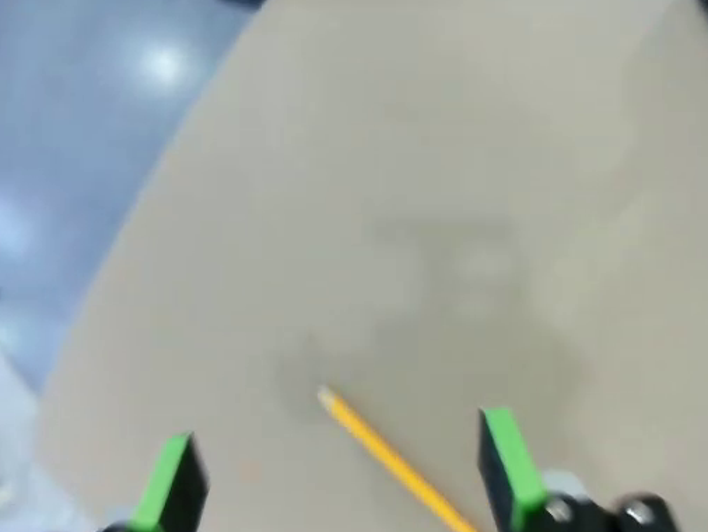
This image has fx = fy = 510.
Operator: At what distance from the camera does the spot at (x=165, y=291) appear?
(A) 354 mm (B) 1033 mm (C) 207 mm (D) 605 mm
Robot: A
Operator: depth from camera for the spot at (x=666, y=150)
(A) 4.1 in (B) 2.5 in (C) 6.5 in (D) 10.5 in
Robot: D
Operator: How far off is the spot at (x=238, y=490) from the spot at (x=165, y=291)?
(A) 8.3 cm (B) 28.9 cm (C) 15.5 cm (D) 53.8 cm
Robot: C
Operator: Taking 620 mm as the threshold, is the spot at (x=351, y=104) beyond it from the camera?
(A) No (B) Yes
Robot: A
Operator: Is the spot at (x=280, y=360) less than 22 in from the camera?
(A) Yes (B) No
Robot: A
